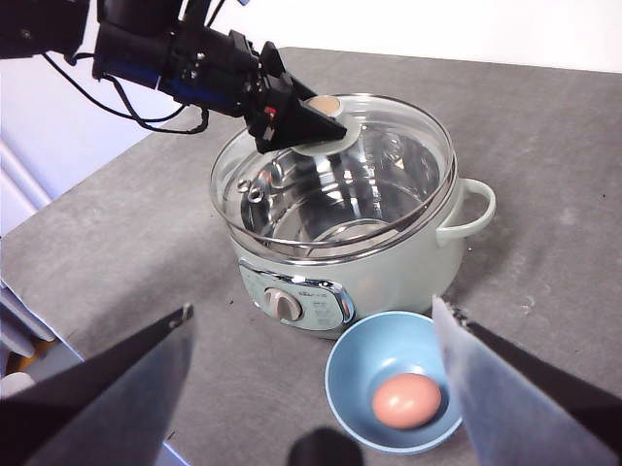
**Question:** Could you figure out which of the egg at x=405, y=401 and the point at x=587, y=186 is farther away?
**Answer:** The point at x=587, y=186.

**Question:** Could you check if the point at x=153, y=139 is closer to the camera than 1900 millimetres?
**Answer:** Yes.

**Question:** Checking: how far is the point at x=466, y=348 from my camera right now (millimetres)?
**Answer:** 110 millimetres.

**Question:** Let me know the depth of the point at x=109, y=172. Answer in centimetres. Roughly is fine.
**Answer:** 82 centimetres.

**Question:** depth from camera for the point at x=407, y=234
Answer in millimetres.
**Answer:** 359 millimetres.

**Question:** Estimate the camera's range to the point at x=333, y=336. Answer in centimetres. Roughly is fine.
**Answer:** 43 centimetres.

